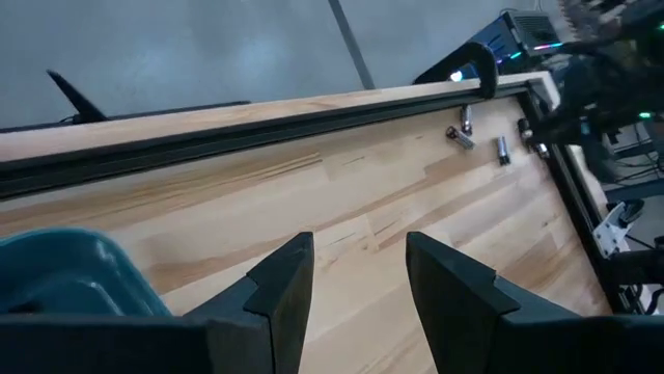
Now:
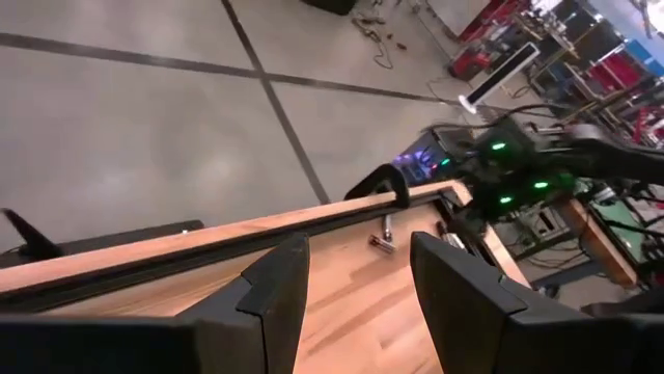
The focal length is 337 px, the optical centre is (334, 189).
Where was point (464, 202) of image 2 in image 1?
[553, 100]
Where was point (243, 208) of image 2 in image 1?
[287, 96]
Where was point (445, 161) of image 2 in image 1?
[515, 55]
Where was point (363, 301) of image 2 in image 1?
[437, 199]
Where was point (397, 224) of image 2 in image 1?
[478, 117]
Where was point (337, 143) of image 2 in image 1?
[390, 28]
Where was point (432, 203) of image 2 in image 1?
[516, 96]
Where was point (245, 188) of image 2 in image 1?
[289, 74]
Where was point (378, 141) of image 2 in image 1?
[435, 29]
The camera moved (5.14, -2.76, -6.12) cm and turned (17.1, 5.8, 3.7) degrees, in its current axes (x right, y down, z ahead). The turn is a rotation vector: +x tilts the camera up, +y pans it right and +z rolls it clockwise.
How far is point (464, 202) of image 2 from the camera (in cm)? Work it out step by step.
In image 1: (553, 100)
Lens distortion: small
Corrected for the turn = (553, 100) rotated by (-17.1, -5.8, -3.7) degrees = (498, 193)
Shift in x = 498 - 464 = 34 px
Pixels from centre = 498 - 334 = 164 px
Depth = (focal length · move right - pixels from centre · move ahead) / shift = (337 · 5.14 - 164 · (-6.12)) / 34 = (1732.18 - (-1003.68)) / 34 = 2735.86 / 34 = 80.5 cm
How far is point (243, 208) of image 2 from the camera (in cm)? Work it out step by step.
In image 1: (287, 96)
Lens distortion: small
Corrected for the turn = (287, 96) rotated by (-17.1, -5.8, -3.7) degrees = (251, 202)
Shift in x = 251 - 243 = 8 px, too small to triangulate
Depth by eye ≈ 149.5 cm
